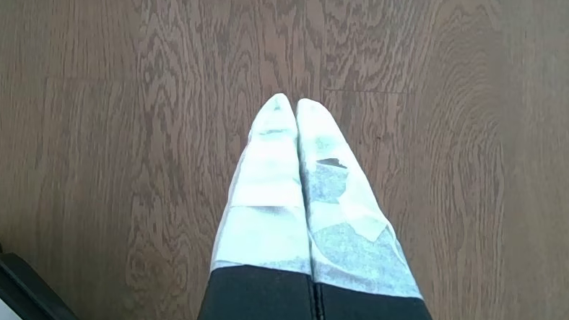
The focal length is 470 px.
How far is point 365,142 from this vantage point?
0.66 meters

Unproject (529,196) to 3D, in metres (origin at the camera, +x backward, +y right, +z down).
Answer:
(-0.689, 0.346, 0.051)

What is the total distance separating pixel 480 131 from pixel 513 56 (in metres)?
0.12

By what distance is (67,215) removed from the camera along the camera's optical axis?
61.9cm

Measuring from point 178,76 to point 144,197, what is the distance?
17.5 cm

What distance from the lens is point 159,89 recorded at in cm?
63.8

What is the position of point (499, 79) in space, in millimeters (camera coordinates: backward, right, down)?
(-687, 307, -117)

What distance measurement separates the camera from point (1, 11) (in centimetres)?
61.7

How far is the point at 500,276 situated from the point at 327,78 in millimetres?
368

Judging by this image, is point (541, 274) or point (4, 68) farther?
point (541, 274)

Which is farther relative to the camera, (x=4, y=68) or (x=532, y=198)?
(x=532, y=198)

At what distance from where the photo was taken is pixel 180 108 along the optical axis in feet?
2.10

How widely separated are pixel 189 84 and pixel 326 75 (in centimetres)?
19.4

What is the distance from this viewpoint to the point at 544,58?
0.70 metres

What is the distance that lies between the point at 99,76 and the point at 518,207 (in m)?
0.62

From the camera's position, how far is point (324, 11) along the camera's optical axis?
0.67m

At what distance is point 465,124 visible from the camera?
679 mm

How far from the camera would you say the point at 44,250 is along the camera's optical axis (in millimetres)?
615

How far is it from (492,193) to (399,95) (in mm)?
189

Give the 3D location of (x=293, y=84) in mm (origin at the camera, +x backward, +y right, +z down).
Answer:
(-657, 11, -107)

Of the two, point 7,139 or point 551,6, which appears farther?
point 551,6
